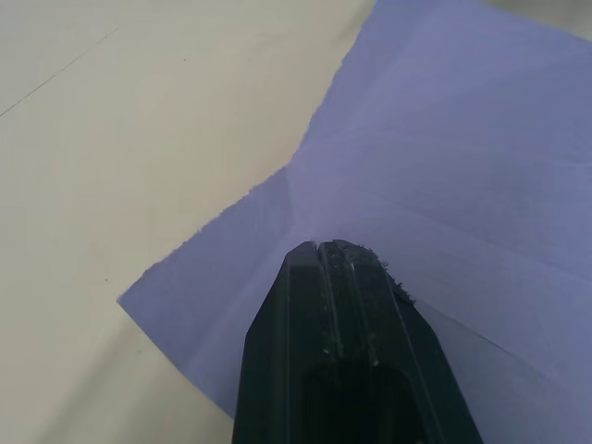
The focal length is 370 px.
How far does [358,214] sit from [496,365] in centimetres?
5.2

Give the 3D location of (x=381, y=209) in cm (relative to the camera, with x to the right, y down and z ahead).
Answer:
(2.5, -0.3, 10.8)

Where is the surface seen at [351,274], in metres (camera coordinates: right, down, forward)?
(0.010, 0.010, 0.068)

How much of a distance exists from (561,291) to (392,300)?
0.162ft

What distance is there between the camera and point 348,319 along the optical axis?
6.0 cm

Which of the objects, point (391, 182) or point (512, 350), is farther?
point (391, 182)

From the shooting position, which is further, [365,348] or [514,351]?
[514,351]

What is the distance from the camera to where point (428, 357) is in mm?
58

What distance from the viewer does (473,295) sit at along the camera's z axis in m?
0.088

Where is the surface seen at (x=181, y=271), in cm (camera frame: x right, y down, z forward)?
(-3.1, 1.3, 9.7)

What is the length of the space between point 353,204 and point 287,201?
20 millimetres

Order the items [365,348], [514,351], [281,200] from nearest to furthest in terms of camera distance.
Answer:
[365,348] < [514,351] < [281,200]

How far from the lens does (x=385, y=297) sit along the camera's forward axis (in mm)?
64

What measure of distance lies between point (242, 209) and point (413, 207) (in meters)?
0.051

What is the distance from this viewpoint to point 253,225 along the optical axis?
0.348 ft

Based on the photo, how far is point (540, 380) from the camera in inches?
2.95

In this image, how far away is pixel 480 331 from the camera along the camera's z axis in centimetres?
8.3

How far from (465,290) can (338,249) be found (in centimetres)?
3.6

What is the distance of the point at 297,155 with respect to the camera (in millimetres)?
120

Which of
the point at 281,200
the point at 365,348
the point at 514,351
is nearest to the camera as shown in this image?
the point at 365,348

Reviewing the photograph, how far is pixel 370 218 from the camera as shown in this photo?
0.351 ft

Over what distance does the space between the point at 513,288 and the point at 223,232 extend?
0.251 feet
